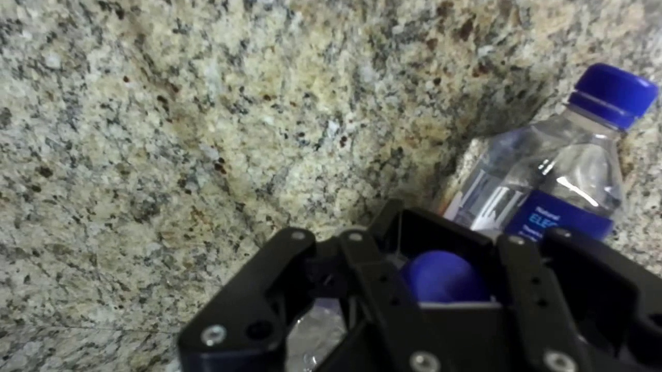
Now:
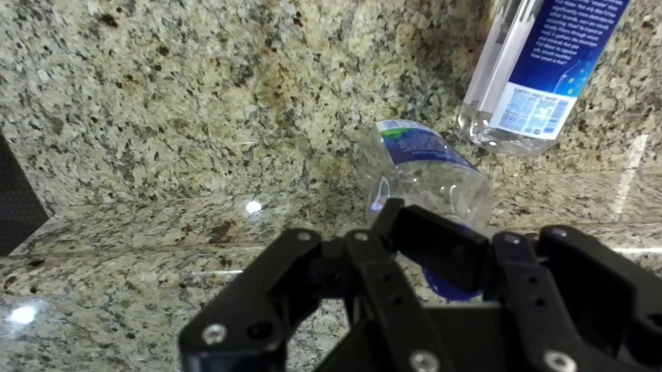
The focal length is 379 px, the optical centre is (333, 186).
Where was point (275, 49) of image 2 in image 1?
[189, 191]
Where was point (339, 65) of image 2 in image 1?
[265, 218]
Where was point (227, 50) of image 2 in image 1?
[128, 183]
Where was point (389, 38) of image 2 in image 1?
[327, 200]
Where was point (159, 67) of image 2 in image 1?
[38, 188]
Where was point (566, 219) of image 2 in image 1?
out of view
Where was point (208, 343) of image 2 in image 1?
on the gripper
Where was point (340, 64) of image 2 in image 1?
[267, 217]
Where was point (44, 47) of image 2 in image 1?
out of view
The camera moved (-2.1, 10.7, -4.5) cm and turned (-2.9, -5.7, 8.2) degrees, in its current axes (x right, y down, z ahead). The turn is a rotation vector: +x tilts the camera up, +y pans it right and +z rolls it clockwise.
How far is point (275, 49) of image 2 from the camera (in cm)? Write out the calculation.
Match in image 1: (189, 191)
Lens distortion: small
Corrected for the turn = (189, 191) rotated by (2.9, 5.7, -8.2) degrees = (231, 189)
Parallax in y = 189 - 49 = 140 px
Pixels from centre = 189 - 186 = 3 px
Depth = (focal length * move down - pixels from centre * move ahead) / parallax = (379 * 10.7 - 3 * (-4.5)) / 140 = (4055.3 - (-13.5)) / 140 = 4068.8 / 140 = 29.1 cm
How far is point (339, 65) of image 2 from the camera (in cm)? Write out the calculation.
Match in image 1: (265, 218)
Lens distortion: small
Corrected for the turn = (265, 218) rotated by (2.9, 5.7, -8.2) degrees = (307, 205)
Parallax in y = 205 - 65 = 140 px
Pixels from centre = 205 - 186 = 19 px
Depth = (focal length * move down - pixels from centre * move ahead) / parallax = (379 * 10.7 - 19 * (-4.5)) / 140 = (4055.3 - (-85.5)) / 140 = 4140.8 / 140 = 29.6 cm
